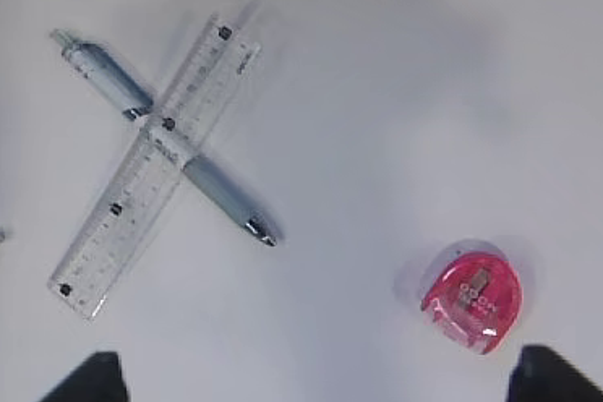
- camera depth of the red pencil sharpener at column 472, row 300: 34.3 cm
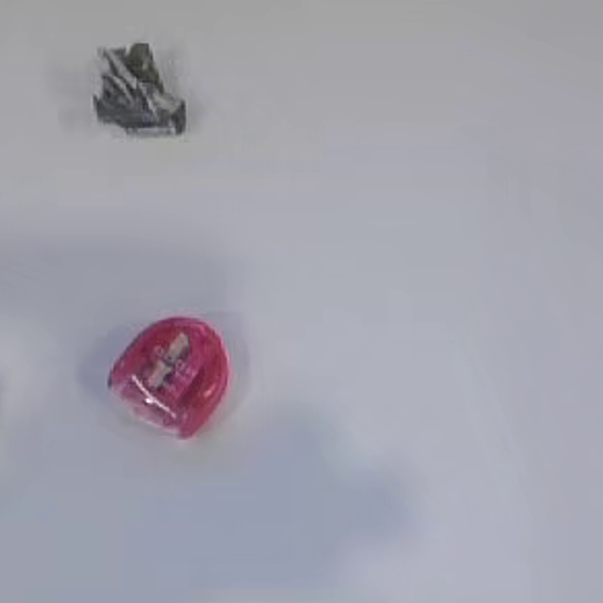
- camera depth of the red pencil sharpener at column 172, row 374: 35.8 cm
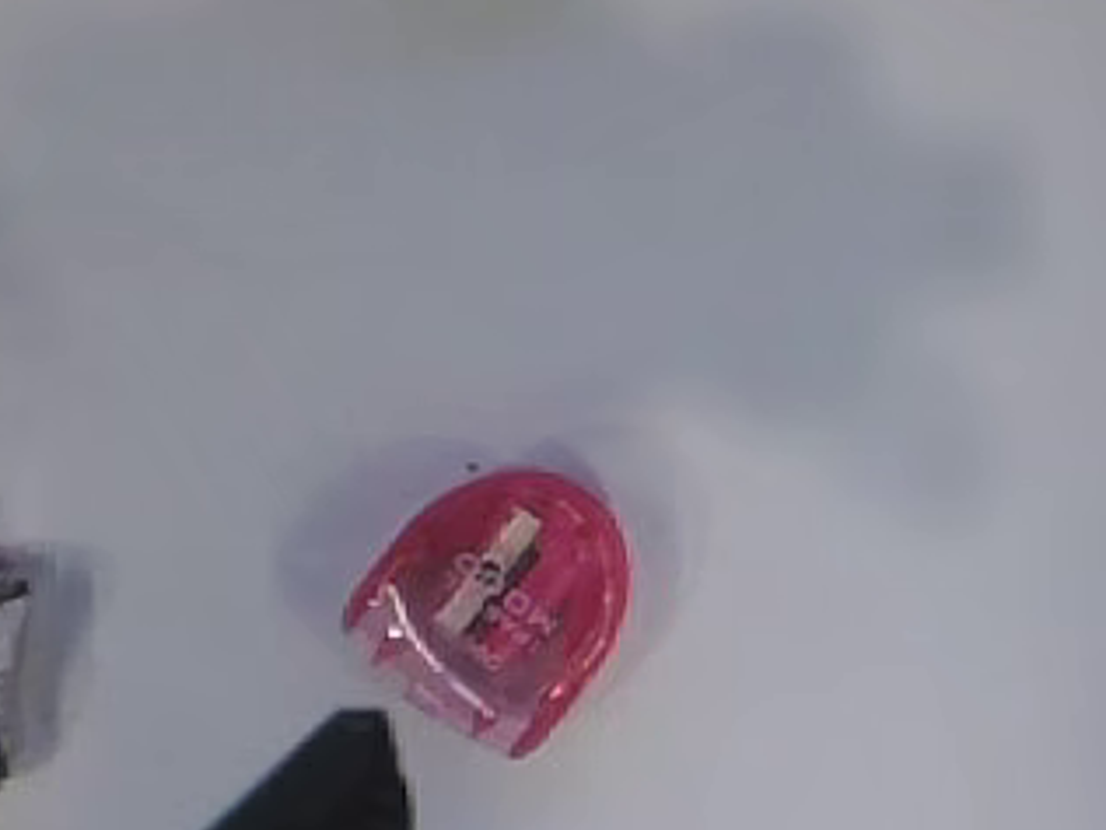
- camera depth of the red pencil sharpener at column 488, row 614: 25.9 cm
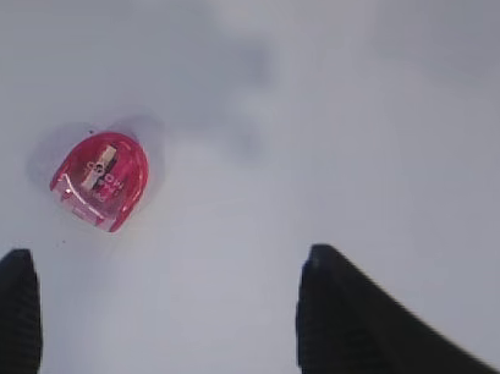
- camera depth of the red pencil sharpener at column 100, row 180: 25.7 cm
